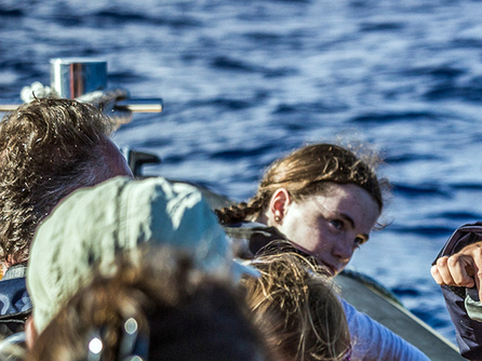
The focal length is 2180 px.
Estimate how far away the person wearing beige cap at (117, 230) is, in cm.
241.6
